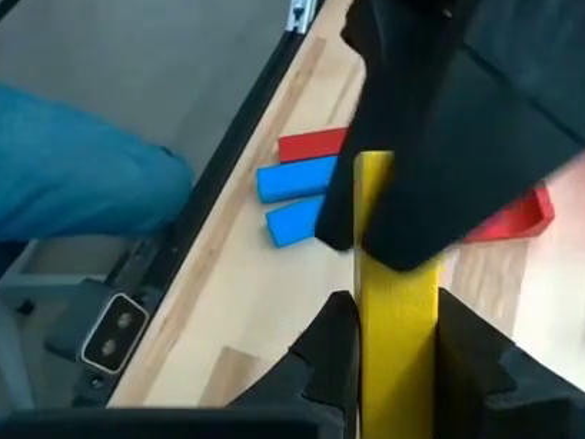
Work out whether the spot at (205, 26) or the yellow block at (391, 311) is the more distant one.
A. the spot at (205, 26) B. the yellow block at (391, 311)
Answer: A
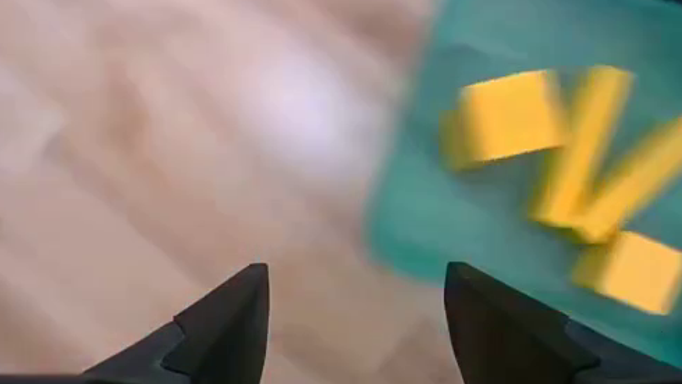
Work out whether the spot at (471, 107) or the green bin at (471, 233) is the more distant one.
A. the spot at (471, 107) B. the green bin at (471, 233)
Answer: B
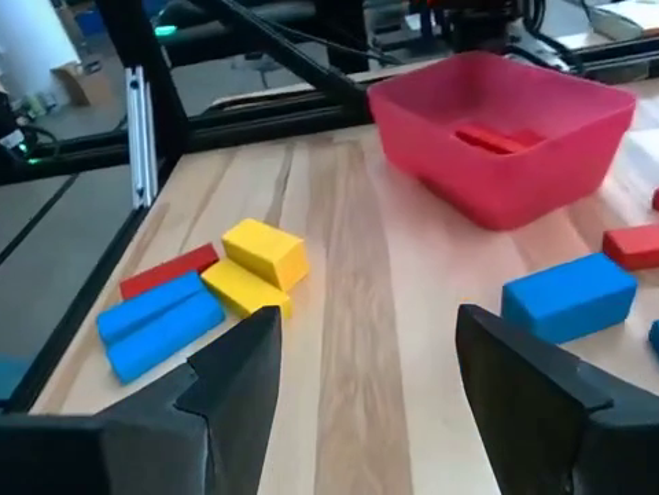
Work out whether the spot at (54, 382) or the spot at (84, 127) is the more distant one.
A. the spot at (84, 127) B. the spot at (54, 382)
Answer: A
